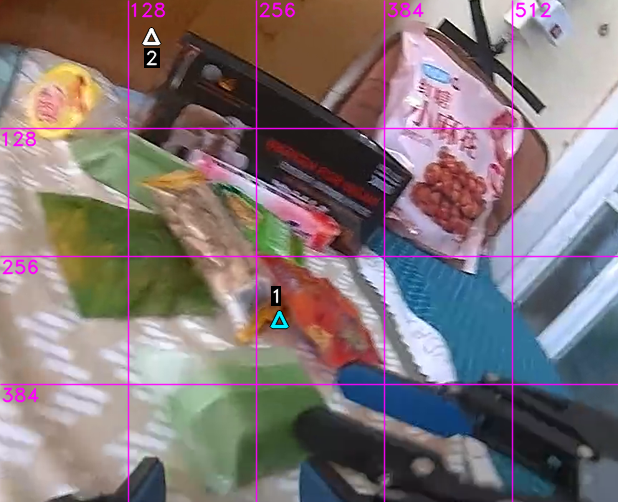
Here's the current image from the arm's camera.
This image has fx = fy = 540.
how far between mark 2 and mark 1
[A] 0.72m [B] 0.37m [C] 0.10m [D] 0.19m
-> B
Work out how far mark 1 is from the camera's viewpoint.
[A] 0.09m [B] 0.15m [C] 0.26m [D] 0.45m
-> C
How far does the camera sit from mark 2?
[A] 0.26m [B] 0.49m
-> B
